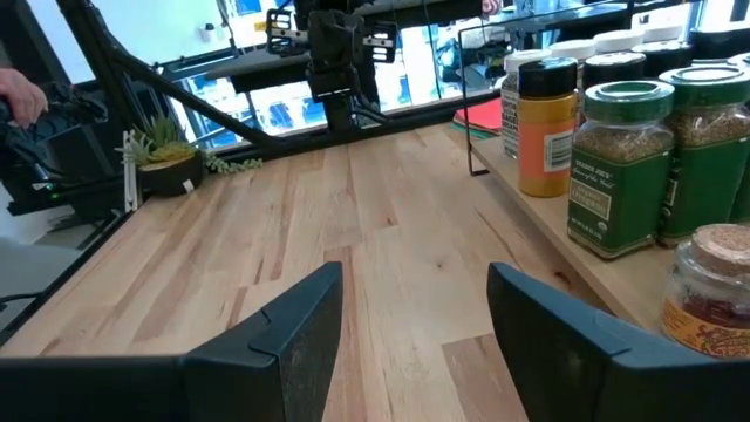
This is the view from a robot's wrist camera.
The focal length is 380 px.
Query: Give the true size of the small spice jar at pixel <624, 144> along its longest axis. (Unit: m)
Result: 0.111 m.
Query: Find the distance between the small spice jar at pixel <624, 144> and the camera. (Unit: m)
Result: 0.215 m.
